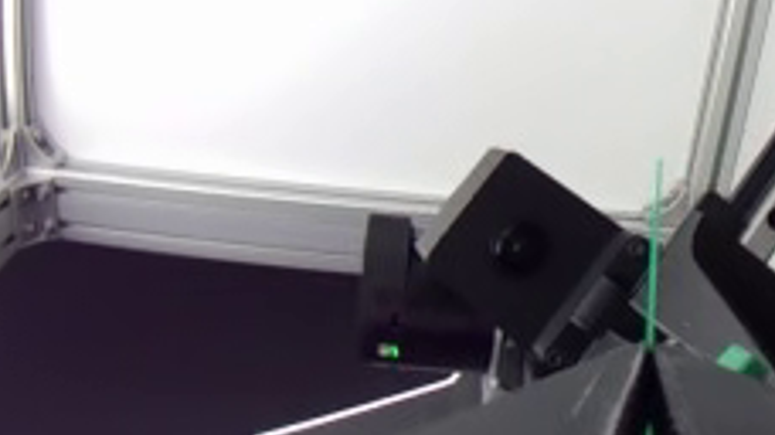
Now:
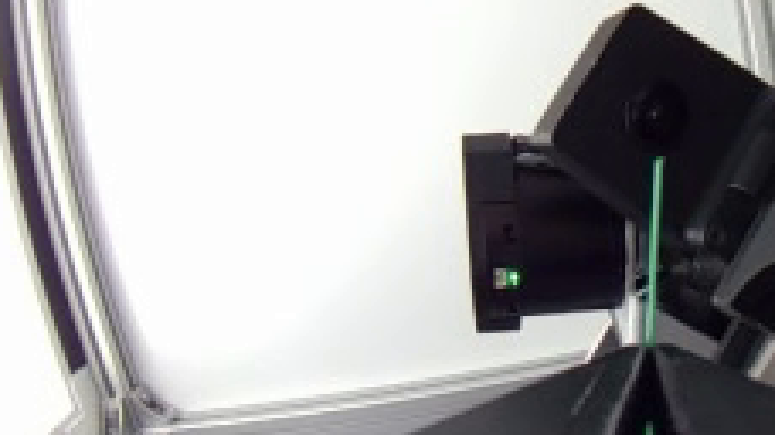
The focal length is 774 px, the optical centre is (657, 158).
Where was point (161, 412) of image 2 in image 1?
[49, 154]
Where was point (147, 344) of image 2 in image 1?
[53, 82]
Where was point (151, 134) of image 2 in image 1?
out of view
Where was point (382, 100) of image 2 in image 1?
out of view
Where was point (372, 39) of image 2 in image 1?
out of view
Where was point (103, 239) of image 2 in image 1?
out of view
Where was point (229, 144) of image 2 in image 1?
out of view
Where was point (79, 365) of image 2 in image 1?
out of view
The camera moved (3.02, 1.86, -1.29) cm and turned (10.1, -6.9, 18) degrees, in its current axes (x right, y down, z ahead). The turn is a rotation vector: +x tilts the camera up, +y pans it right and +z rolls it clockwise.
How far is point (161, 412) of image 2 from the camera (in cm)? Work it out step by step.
In image 1: (49, 154)
Lens distortion: too large to triangulate
Estimated depth ≈ 68.3 cm
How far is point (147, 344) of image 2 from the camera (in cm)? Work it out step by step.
In image 1: (53, 82)
Lens distortion: too large to triangulate
Estimated depth ≈ 69.7 cm
